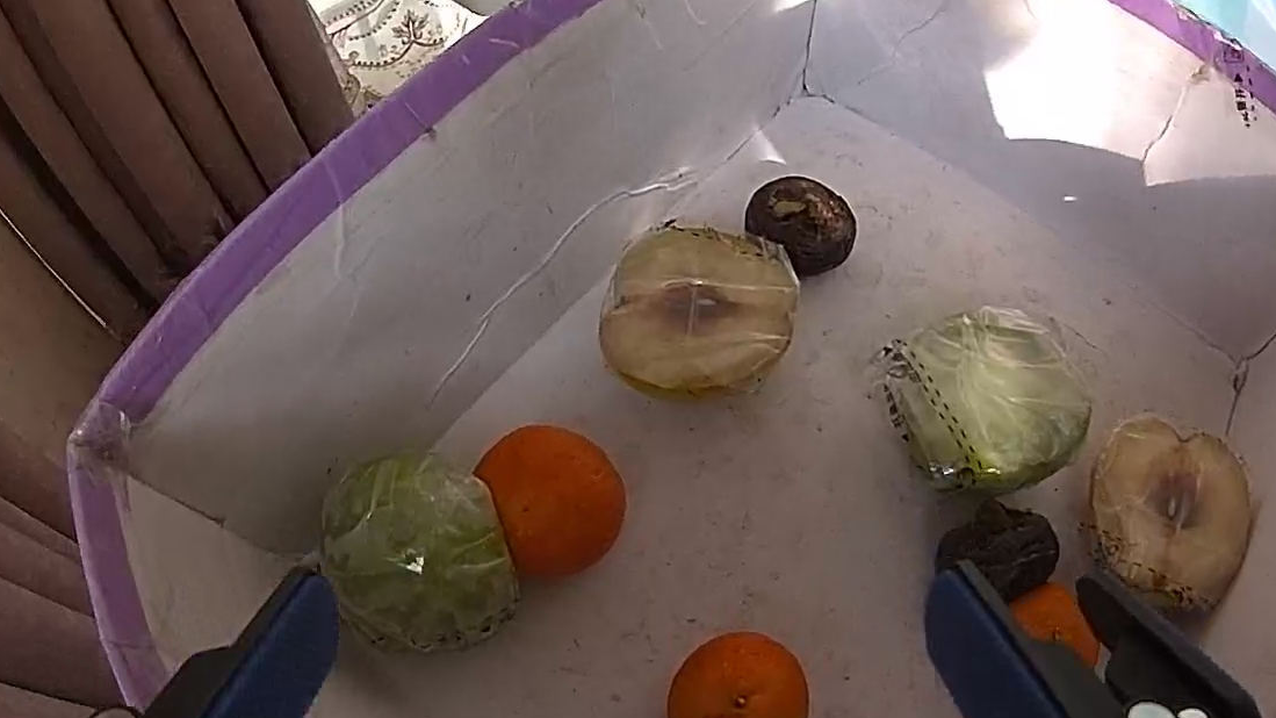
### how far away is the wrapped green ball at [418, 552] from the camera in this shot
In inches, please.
6.7 inches

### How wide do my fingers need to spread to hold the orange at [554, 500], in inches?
1.4 inches

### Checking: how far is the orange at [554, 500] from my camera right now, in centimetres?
18.9 centimetres

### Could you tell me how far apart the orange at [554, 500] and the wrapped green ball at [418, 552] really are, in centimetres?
3.9 centimetres

